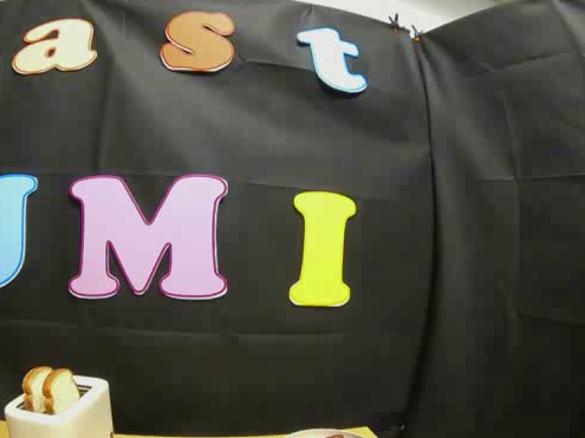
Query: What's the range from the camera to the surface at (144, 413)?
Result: 716 mm
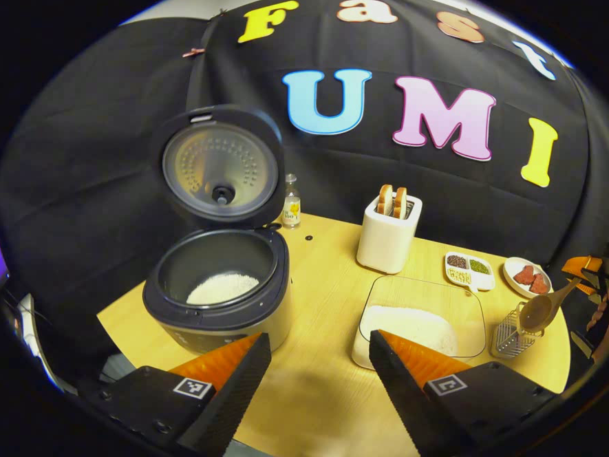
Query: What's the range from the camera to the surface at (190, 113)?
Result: 235 mm
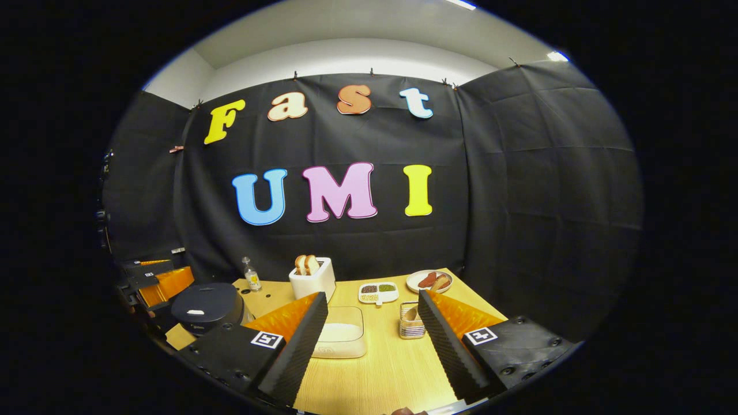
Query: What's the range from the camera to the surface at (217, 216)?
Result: 718 mm
